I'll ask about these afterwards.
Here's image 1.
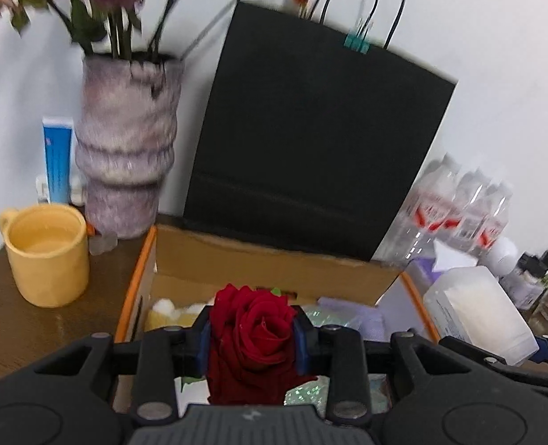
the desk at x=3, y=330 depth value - 24.6 centimeters
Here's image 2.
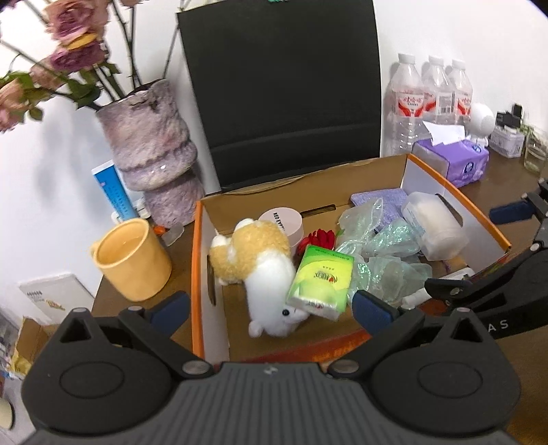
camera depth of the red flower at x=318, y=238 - 27.2 centimeters
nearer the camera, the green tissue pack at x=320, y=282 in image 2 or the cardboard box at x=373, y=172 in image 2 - the green tissue pack
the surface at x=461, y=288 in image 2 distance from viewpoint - 12.6 centimeters
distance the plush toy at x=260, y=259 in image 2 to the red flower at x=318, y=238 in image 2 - 7.4 centimeters
